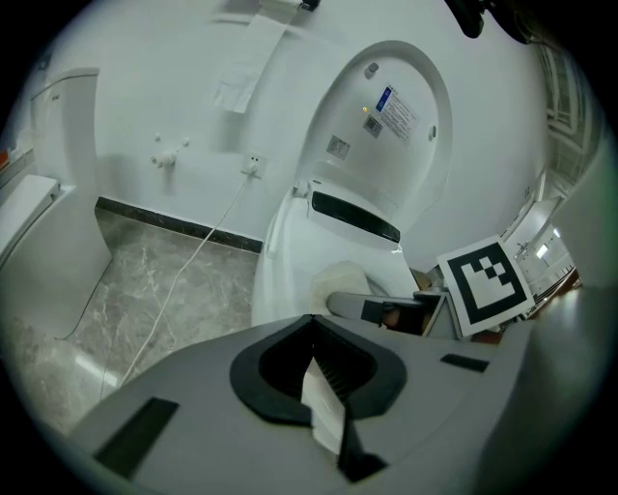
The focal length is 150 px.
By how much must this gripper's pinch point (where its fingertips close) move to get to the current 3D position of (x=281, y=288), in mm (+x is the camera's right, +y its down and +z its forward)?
(-46, 3, 79)

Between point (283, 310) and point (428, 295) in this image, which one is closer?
point (428, 295)

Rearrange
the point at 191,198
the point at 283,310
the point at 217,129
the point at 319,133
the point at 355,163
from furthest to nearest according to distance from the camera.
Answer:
the point at 191,198 → the point at 217,129 → the point at 355,163 → the point at 319,133 → the point at 283,310

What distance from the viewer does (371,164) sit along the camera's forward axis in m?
0.33

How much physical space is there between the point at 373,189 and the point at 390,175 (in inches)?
2.62

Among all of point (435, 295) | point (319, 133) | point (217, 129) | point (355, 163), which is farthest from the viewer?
point (217, 129)

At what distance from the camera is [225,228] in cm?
64.6

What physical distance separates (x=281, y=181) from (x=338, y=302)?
0.50 m

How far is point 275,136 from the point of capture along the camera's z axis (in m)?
0.42

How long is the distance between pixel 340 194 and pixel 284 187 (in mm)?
302

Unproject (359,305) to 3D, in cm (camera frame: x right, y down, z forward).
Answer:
(5.0, 6.0, 13.6)

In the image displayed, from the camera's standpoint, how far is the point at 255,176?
19.81 inches

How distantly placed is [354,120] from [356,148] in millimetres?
65

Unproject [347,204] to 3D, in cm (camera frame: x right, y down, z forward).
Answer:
(8.1, -9.2, 30.7)

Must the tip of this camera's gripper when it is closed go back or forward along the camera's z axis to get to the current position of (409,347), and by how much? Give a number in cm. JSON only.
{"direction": "back", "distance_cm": 5.4}

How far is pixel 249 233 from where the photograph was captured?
67.7 cm

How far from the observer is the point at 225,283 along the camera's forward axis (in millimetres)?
572

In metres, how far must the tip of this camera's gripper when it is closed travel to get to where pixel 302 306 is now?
0.07

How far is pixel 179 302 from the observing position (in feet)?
1.39

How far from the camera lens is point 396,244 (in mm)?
391

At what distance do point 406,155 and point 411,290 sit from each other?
376mm

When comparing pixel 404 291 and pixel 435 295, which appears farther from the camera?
pixel 404 291

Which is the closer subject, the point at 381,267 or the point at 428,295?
the point at 428,295

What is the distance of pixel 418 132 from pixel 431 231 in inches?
30.84

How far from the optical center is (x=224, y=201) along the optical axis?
554mm

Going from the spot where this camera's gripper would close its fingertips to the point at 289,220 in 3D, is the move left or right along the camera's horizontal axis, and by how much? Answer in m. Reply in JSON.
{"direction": "left", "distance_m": 0.045}

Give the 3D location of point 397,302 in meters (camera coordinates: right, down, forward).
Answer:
(0.074, 0.047, 0.109)
